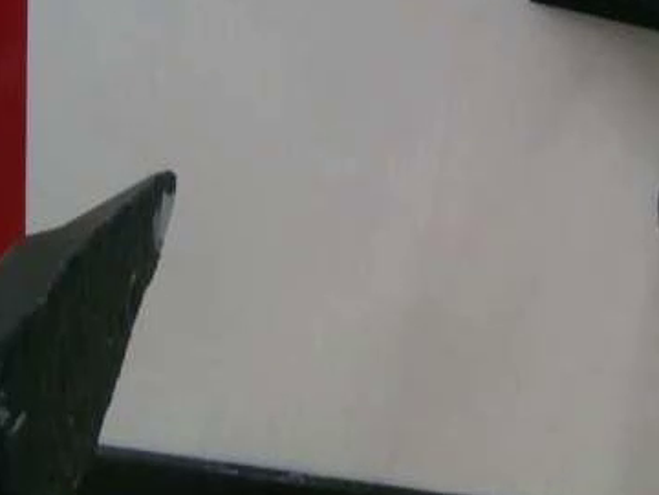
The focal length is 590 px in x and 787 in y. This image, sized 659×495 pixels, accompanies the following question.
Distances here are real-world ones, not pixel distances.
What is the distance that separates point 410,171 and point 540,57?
127mm

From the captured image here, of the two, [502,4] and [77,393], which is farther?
[502,4]

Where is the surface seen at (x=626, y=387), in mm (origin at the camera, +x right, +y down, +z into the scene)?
(282, 99, 549)

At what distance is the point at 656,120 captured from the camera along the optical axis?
481mm

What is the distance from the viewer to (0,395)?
77 millimetres

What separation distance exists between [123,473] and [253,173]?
24.7 cm

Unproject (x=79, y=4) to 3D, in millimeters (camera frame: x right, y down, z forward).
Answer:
(-192, -141, 461)

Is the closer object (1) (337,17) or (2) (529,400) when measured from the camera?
(1) (337,17)

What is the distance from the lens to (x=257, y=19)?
18.22 inches

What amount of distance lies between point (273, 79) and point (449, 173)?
0.516ft

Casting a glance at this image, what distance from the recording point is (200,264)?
0.52 m

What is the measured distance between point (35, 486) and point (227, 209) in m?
0.42

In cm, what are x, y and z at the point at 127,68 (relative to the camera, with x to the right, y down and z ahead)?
(-15.9, -10.7, 47.4)

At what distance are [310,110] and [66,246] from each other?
0.40 meters

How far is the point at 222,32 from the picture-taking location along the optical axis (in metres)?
0.47

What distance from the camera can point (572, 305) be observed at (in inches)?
20.74

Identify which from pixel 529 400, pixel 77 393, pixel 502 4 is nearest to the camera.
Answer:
pixel 77 393

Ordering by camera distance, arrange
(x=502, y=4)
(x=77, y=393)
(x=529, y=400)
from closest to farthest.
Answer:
(x=77, y=393) < (x=502, y=4) < (x=529, y=400)

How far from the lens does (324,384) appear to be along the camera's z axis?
549mm

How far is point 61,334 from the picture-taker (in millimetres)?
89

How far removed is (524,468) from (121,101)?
1.451ft

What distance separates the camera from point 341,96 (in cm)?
47.8

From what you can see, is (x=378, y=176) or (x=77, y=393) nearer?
(x=77, y=393)
